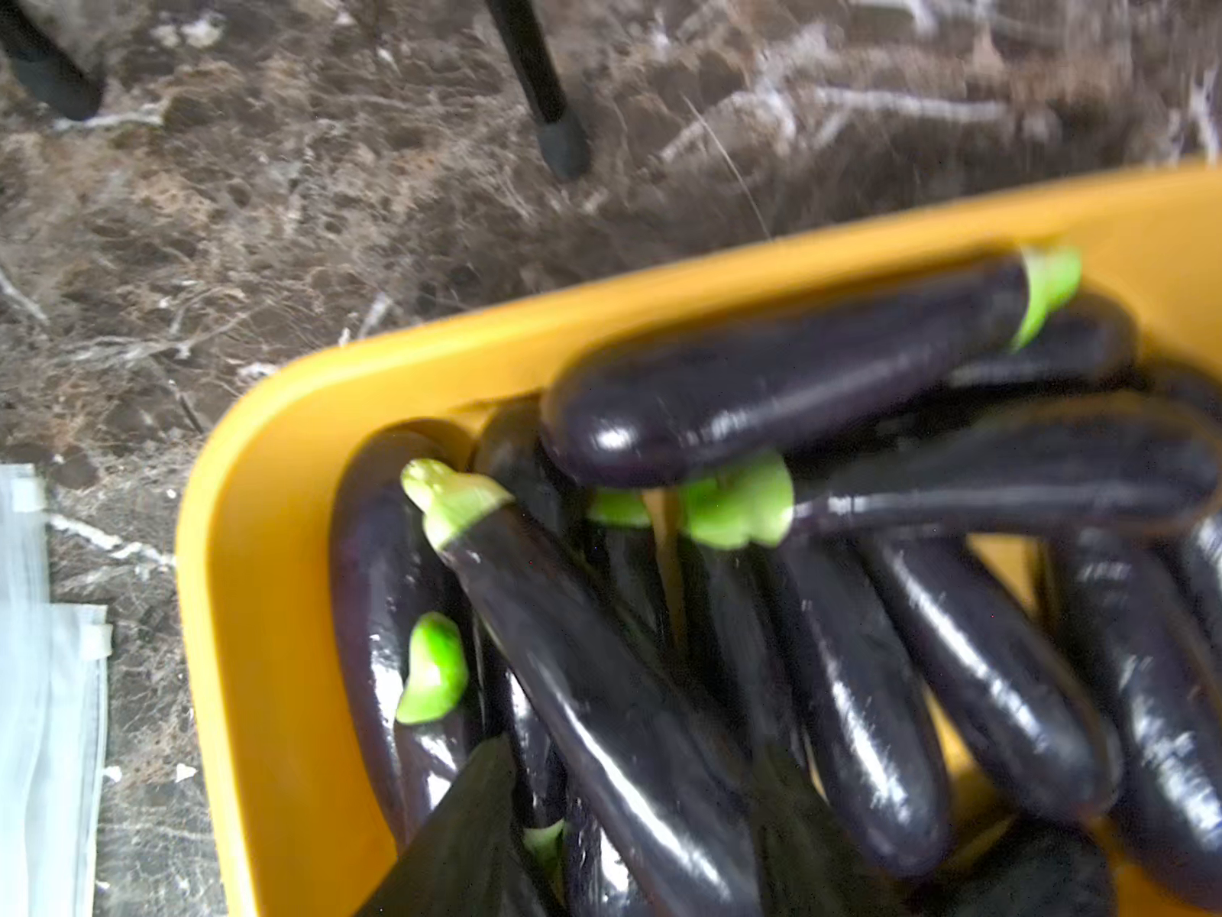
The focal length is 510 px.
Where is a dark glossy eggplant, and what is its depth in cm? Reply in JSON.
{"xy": [855, 682], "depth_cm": 16.4}
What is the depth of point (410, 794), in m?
0.140
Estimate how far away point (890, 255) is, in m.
0.139
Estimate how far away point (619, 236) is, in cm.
21.1
